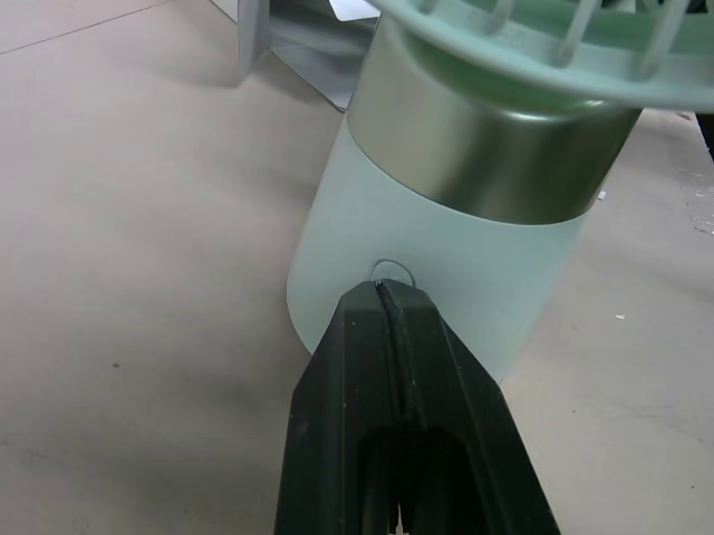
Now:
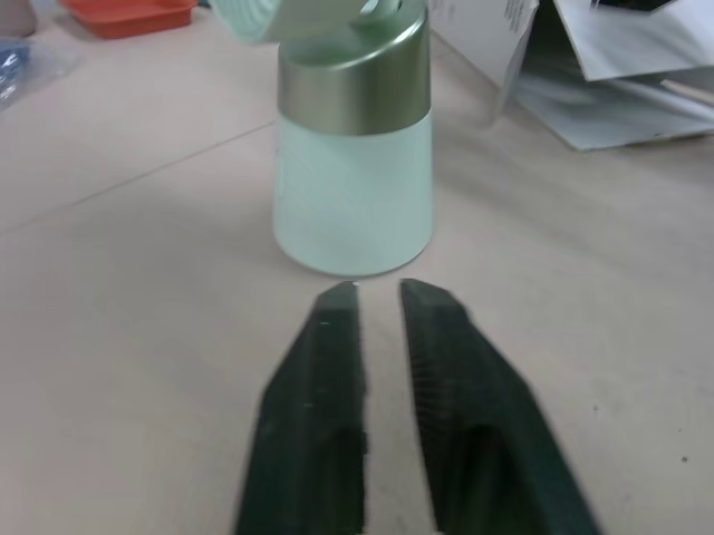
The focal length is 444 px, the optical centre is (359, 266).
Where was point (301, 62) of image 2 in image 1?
moved
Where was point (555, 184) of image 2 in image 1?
[316, 156]
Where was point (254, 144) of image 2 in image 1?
out of view
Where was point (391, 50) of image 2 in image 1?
moved
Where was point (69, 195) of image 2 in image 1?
out of view
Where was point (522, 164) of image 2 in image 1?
[276, 133]
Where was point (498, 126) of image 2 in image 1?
[247, 85]
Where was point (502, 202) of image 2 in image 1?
[247, 188]
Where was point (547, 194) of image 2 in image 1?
[306, 171]
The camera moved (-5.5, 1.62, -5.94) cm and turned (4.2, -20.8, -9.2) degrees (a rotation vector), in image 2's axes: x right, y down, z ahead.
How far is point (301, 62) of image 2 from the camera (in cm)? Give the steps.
In image 1: it moved, so can't triangulate
Depth by eye ≈ 16.0 cm
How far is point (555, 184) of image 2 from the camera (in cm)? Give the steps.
In image 1: (316, 156)
Lens distortion: small
Without the rotation = (316, 156) rotated by (-4.2, 20.8, 9.2) degrees = (495, 194)
Disparity in x = 495 - 555 = -60 px
Pixels from centre = 495 - 359 = 136 px
Depth = (focal length * move right - pixels from centre * move ahead) / disparity = (444 * (-5.5) - 136 * (-5.94)) / (-60) = (-2442 - (-807.84)) / (-60) = -1634.16 / (-60) = 27.2 cm
